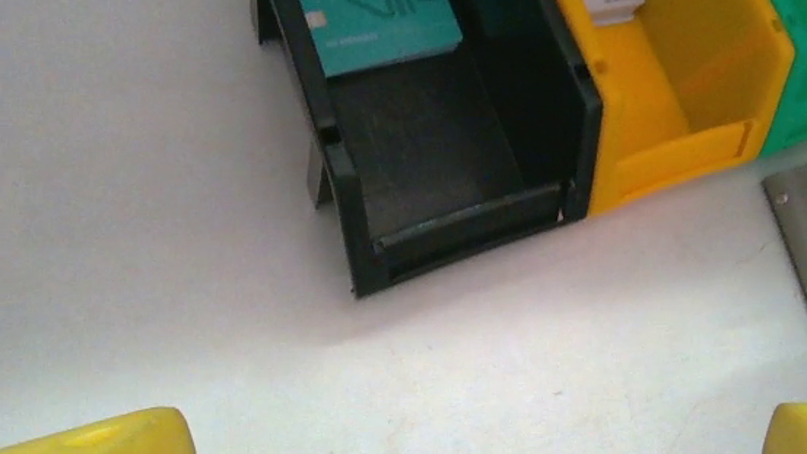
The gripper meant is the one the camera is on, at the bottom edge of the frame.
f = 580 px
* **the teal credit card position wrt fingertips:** 5.0 centimeters left, 4.0 centimeters up and 24.2 centimeters forward
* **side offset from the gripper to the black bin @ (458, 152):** 0.8 centimeters left
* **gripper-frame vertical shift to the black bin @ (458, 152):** 2.5 centimeters down
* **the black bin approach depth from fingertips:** 21.5 centimeters
